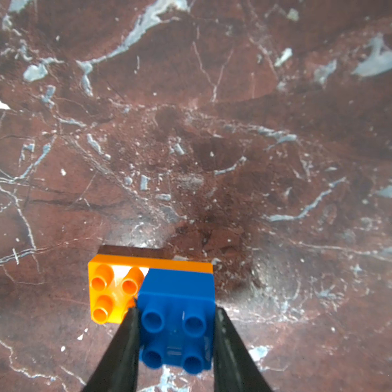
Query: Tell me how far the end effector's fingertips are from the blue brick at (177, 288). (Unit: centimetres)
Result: about 1.2cm
